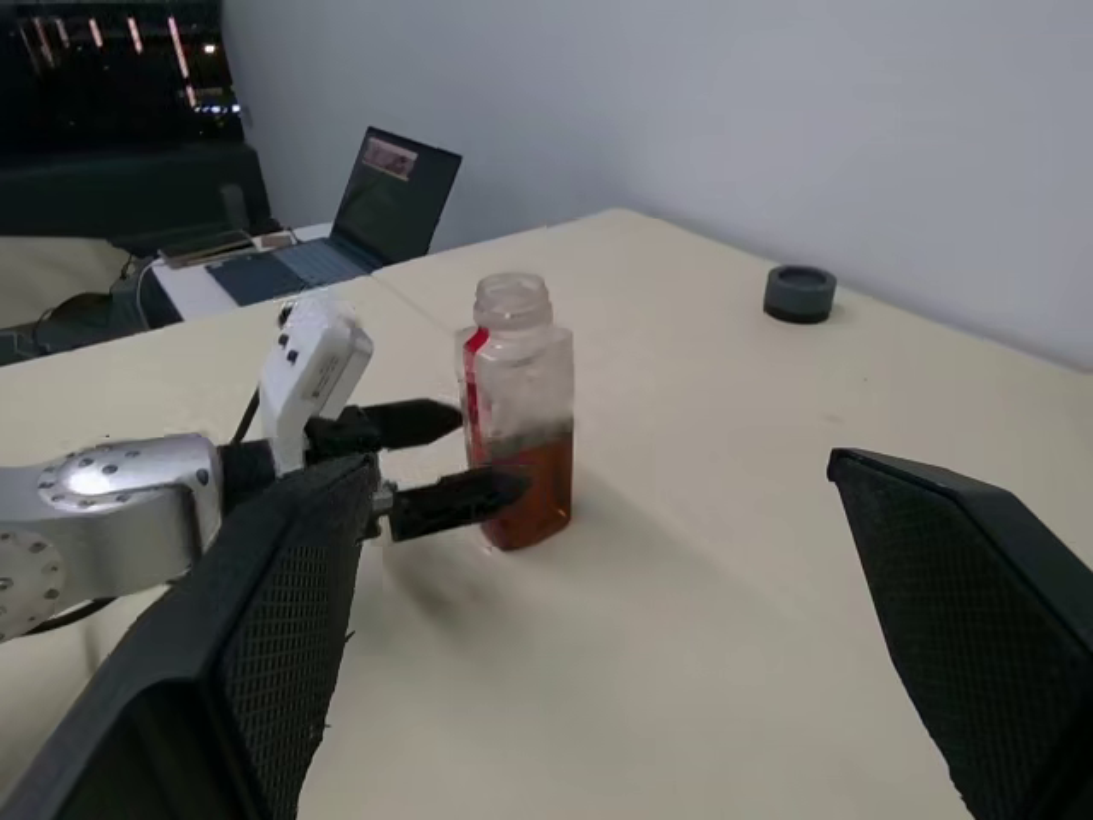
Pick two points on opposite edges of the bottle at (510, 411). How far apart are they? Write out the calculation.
Real size ≈ 5.7 cm
Edge pixels: (464, 413), (573, 409)
Apparent size = √((573 - 464)² + (413 - 409)²) = 109 px
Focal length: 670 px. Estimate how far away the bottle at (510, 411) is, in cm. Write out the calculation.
Depth = focal length · real size / apparent size = 670 · 5.7 / 109 = 35.0 cm
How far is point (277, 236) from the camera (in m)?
1.15
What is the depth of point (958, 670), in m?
0.07
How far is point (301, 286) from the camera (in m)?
0.99
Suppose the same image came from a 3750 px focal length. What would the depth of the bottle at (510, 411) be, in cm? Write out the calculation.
Depth = focal length · real size / apparent size = 3750 · 5.7 / 109 = 196.1 cm
